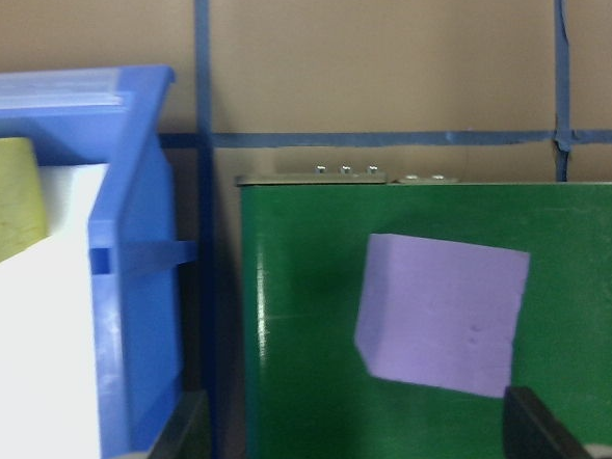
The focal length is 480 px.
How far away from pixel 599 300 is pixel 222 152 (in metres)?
0.241

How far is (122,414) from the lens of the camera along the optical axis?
0.188 meters

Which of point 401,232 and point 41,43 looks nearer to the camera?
point 401,232

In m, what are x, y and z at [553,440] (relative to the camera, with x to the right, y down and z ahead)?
(0.058, 0.049, 0.111)

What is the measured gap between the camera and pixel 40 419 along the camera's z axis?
0.289 m

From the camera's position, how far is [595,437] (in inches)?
9.89

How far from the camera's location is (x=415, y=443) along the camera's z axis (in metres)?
0.251

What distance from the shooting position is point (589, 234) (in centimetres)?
25.2

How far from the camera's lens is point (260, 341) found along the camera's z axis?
0.831ft

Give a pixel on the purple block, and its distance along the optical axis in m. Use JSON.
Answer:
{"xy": [442, 313], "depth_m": 0.249}

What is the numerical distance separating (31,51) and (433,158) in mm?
280

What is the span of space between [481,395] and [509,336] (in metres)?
0.034

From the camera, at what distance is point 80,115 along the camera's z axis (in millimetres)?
258

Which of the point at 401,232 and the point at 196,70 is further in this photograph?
the point at 196,70

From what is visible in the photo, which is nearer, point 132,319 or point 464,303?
point 132,319

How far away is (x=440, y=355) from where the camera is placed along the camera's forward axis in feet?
0.818

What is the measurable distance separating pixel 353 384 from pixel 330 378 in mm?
12

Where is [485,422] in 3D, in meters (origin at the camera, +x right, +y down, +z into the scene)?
(0.095, 0.101, 0.251)
